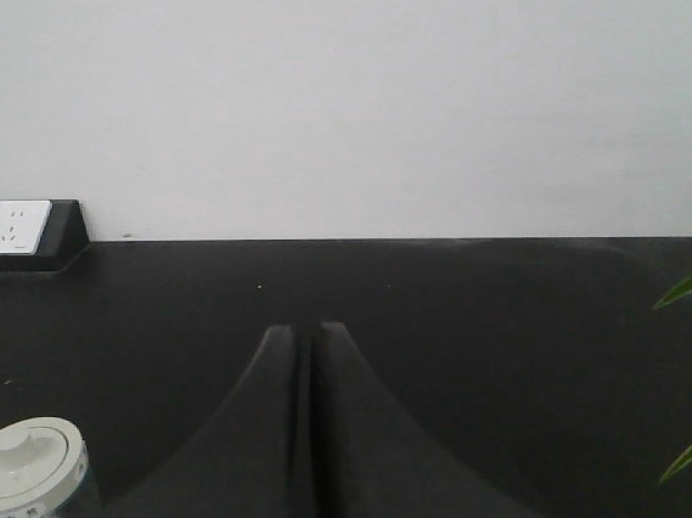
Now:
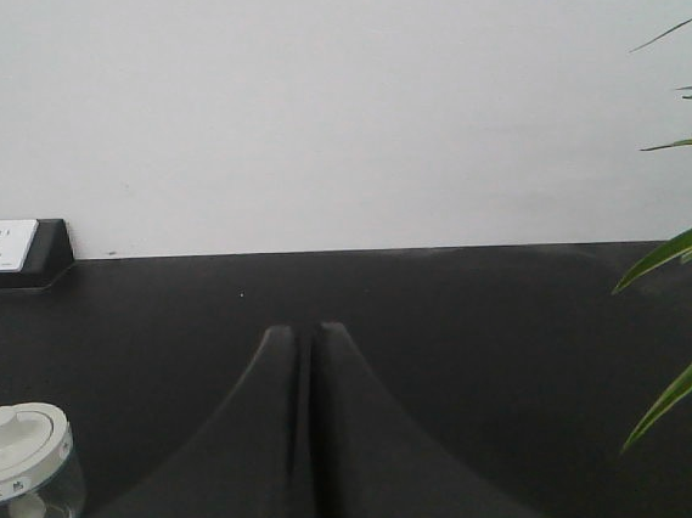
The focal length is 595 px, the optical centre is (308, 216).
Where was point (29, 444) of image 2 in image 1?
[44, 466]
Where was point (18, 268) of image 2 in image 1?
[33, 251]
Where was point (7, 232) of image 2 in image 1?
[21, 213]
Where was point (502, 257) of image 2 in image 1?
[532, 251]
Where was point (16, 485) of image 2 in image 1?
[30, 512]
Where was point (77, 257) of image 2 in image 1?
[92, 238]
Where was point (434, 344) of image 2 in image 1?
[462, 349]
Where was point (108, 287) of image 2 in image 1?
[124, 273]
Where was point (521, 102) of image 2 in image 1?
[560, 89]
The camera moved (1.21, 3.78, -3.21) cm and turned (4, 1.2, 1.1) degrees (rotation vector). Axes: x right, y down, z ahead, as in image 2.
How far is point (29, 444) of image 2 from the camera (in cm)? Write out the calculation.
Same point in image 1: (44, 466)
Lens distortion: small
Corrected for the turn = (44, 466) rotated by (-4, -1.2, -1.1) degrees = (25, 525)
Disparity in y = 525 − 444 = 81 px
Pixels from centre = 525 − 216 = 309 px
Depth = (focal length × move down − pixels from centre × move ahead) ÷ disparity = (595 × 3.78 − 309 × (-3.21)) ÷ 81 = (2249.1 − (-991.89)) ÷ 81 = 3240.99 ÷ 81 = 40.0 cm
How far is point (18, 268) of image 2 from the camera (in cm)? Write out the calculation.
Same point in image 1: (33, 251)
Lens distortion: small
Corrected for the turn = (33, 251) rotated by (-4, -1.2, -1.1) degrees = (17, 299)
Disparity in y = 299 − 268 = 31 px
Pixels from centre = 299 − 216 = 83 px
Depth = (focal length × move down − pixels from centre × move ahead) ÷ disparity = (595 × 3.78 − 83 × (-3.21)) ÷ 31 = (2249.1 − (-266.43)) ÷ 31 = 2515.53 ÷ 31 = 81.1 cm
